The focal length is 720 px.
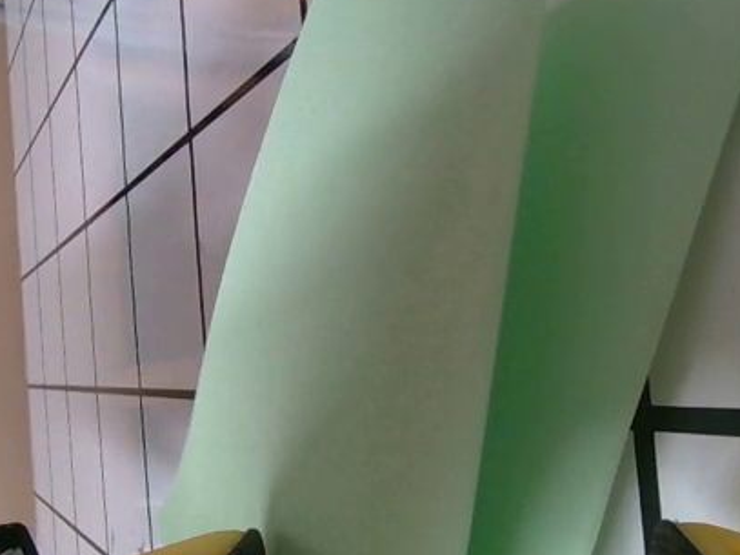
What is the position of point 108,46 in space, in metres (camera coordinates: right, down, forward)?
(-0.135, -0.120, 0.391)

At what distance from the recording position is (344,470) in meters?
0.093

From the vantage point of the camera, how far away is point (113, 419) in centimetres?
41.1

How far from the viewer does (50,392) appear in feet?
1.953

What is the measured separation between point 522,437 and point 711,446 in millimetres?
32

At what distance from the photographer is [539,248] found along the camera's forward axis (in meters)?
0.114

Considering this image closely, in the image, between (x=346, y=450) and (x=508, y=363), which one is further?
(x=508, y=363)

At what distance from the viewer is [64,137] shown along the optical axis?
501mm

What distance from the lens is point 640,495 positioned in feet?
0.357

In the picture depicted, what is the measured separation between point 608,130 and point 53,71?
1.681ft

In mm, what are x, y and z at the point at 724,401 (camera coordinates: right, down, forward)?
(50, 17, 96)

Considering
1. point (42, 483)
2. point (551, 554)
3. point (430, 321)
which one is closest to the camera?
point (430, 321)

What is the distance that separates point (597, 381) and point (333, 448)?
0.043 m

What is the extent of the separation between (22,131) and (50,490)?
308 mm

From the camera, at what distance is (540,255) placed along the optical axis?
0.114 metres

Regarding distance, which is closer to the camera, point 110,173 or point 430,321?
point 430,321

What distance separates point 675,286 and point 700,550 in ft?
0.129

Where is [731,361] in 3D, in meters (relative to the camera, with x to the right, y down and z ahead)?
(0.050, 0.012, 0.095)

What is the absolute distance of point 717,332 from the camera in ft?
0.319

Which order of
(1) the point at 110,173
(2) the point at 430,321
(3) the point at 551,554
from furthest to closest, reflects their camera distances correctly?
1. (1) the point at 110,173
2. (3) the point at 551,554
3. (2) the point at 430,321

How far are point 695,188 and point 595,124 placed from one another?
0.70 inches

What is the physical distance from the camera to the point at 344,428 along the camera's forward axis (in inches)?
3.66
